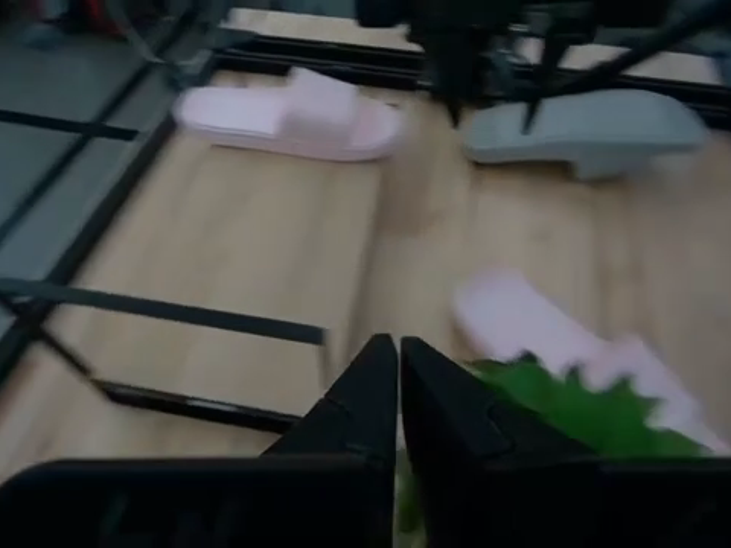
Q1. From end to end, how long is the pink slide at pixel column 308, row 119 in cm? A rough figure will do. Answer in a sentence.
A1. It measures roughly 26 cm.

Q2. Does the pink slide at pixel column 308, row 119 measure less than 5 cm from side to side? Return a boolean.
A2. False

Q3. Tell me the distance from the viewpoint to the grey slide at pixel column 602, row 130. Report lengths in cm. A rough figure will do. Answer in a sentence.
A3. It's 55 cm away.

